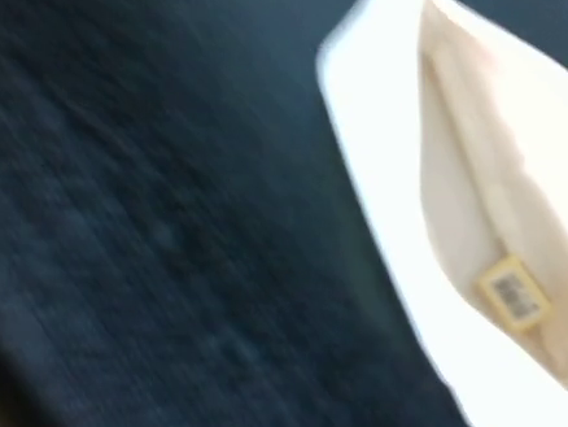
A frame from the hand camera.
point-to-point distance the point at (365, 75)–the point at (189, 217) (centimetres) ... 11
distance from camera to the point at (138, 379) (centimetres) ... 37
distance camera to the point at (130, 187) (centimetres) ... 38
camera-to-point at (22, 292) distance (centimetres) ... 37
depth to the point at (189, 217) (centimetres) ... 38
the point at (381, 0) to the point at (130, 187) dist (centimetres) ... 15
line length the point at (138, 379) to the point at (22, 292) (centimetres) ... 7
